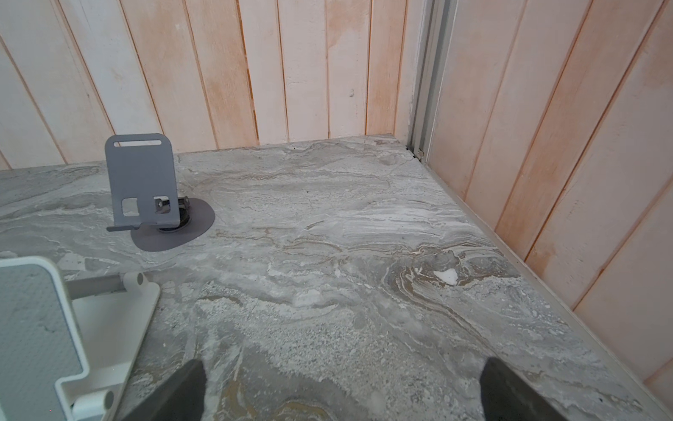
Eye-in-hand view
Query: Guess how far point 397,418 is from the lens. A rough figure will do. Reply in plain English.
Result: It's roughly 0.18 metres from the lens.
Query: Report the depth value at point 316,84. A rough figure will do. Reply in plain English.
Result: I'd estimate 0.45 metres.
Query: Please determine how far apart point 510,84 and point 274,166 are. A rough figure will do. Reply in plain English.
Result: The distance is about 0.32 metres.
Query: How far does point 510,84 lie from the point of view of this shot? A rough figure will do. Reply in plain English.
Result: Somewhere near 0.34 metres.
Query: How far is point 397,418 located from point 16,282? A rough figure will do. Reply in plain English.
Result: Best guess: 0.22 metres.
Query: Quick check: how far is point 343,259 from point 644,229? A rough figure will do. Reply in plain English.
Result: Close to 0.25 metres.
